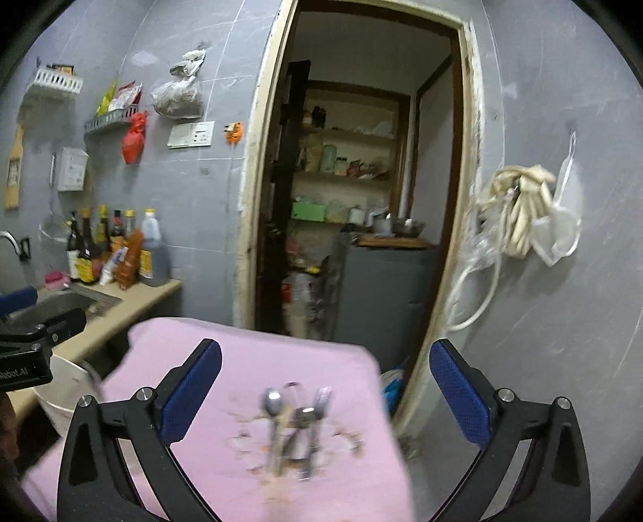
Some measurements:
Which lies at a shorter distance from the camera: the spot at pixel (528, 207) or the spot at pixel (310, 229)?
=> the spot at pixel (528, 207)
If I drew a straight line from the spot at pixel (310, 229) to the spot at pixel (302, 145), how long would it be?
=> 0.71 metres
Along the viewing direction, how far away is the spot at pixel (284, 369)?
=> 0.44 metres
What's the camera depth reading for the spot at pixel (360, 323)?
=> 1.21 metres
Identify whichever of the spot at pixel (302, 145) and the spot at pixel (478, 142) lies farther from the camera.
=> the spot at pixel (302, 145)
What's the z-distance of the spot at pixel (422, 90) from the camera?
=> 1.39 metres
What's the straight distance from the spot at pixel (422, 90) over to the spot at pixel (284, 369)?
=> 2.00 metres
